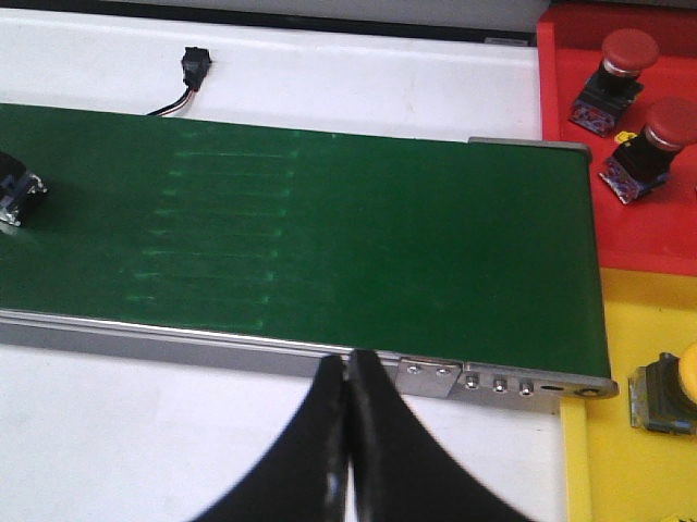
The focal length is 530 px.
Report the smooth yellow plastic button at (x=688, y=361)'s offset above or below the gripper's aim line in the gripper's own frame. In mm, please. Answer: It's 81mm down.
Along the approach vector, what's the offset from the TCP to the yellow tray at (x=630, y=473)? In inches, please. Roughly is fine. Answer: 6in forward.
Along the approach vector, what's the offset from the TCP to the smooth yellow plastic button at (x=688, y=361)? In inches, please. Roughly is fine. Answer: 6in forward.
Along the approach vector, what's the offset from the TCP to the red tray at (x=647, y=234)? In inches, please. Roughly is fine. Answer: 11in forward.
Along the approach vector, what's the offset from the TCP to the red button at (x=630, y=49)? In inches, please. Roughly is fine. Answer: 12in forward.
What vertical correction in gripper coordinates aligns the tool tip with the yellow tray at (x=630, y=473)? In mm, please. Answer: It's 167mm down.
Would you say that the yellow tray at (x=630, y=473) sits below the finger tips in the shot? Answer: Yes.
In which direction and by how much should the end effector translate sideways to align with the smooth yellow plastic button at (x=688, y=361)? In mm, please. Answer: My estimate is 172mm to the right.
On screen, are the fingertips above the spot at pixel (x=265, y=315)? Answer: No.
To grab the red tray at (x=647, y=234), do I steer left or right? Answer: I'd say right.
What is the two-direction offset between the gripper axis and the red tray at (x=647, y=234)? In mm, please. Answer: It's 216mm to the right and 58mm down.
